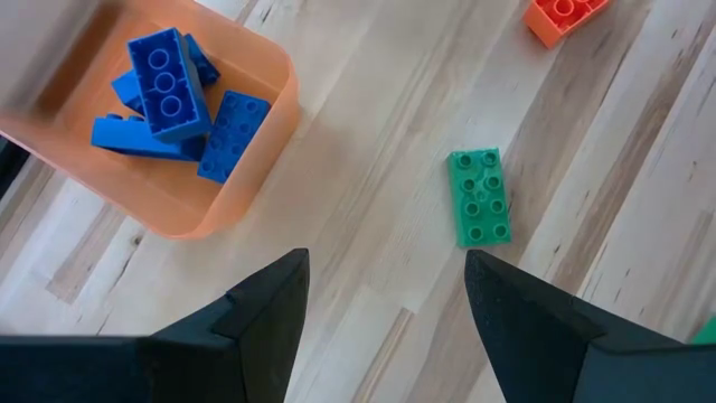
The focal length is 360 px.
viewer distance to the spot at pixel column 289, row 108 (inches) ... 9.0
viewer distance to the spot at pixel column 46, row 296 (inches) ... 10.5
viewer distance to the spot at pixel column 289, row 157 (inches) ... 10.5
viewer distance to the spot at pixel column 331, row 309 (inches) ... 10.1
viewer distance to the spot at pixel column 304, row 195 (inches) ... 10.4
viewer distance to the spot at pixel column 280, row 362 (inches) ... 3.0
the spot at pixel column 599, row 275 distance from lens (inches) ... 9.8
